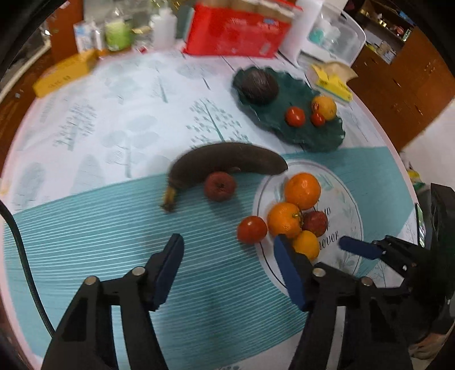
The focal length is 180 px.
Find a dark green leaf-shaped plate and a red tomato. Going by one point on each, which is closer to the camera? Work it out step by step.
Dark green leaf-shaped plate: at (326, 138), depth ≈ 27.1 cm
Red tomato: at (252, 230), depth ≈ 16.1 cm
Depths: 16.1 < 27.1
Closer to the camera: red tomato
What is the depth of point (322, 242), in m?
0.20
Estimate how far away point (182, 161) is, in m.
0.17
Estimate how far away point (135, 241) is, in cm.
15.4
